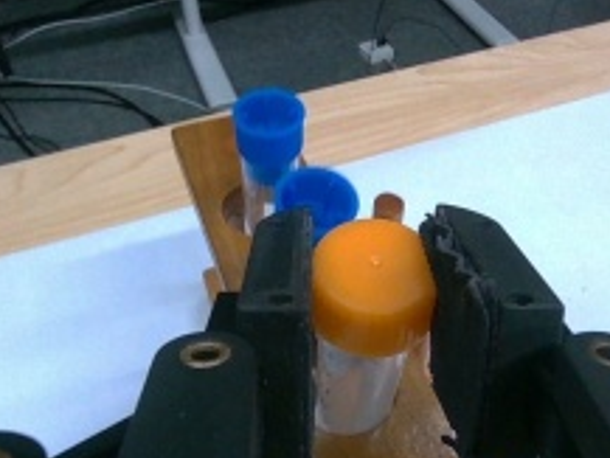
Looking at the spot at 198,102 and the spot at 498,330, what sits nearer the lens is the spot at 498,330.
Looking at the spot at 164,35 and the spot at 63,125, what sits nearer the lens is the spot at 63,125.
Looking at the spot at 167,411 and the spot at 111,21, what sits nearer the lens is the spot at 167,411.
